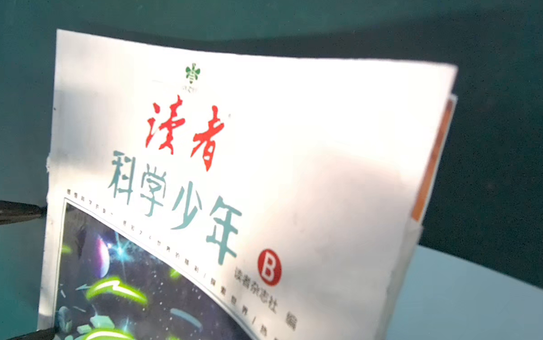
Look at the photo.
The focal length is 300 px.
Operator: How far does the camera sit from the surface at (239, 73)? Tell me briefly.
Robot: About 0.12 m from the camera.
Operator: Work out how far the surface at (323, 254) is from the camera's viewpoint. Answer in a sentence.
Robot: That's 0.09 m.
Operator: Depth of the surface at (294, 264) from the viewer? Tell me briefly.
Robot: Estimated at 0.10 m.
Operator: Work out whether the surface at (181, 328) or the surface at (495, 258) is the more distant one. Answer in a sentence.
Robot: The surface at (181, 328) lies farther out.
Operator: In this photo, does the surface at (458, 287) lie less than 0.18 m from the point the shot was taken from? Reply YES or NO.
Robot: YES
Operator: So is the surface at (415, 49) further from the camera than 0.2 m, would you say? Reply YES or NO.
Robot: NO
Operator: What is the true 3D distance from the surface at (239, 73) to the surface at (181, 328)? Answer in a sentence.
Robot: My estimate is 0.10 m.
